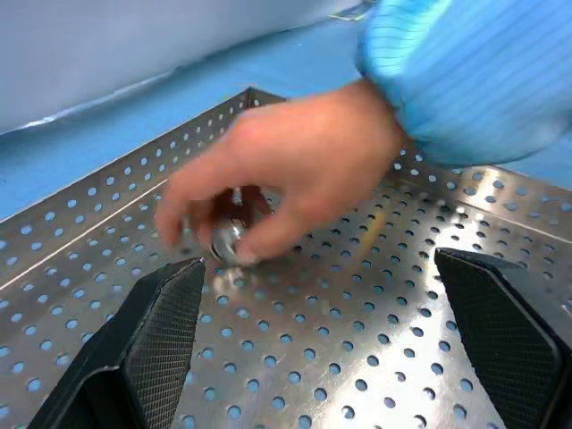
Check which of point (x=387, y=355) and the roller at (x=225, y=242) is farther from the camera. roller at (x=225, y=242)
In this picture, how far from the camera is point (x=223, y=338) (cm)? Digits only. 19
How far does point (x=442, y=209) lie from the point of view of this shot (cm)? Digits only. 27
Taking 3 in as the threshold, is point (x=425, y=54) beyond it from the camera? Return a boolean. True
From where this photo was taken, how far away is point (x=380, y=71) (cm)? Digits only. 15
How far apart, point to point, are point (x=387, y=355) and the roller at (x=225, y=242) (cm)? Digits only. 11
